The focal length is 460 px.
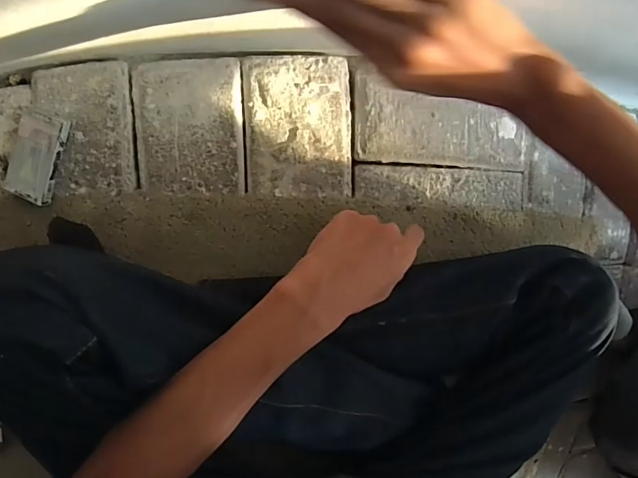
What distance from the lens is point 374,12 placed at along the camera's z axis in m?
0.221

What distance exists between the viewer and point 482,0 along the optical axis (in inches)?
8.33

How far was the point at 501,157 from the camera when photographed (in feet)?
1.623

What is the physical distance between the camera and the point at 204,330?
0.352 m

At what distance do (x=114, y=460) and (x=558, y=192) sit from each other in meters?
0.554

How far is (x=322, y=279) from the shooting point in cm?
34.2

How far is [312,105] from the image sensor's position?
44.5 cm

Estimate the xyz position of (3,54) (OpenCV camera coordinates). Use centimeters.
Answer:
(-29.5, -19.0, 34.8)

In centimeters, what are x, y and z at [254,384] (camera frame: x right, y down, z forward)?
(-4.5, 10.5, 32.1)

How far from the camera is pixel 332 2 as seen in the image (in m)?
0.223

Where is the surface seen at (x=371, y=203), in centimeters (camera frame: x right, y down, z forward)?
(5.6, -3.6, 47.9)

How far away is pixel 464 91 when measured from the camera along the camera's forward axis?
0.250 metres

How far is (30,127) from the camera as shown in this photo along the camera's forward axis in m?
0.375
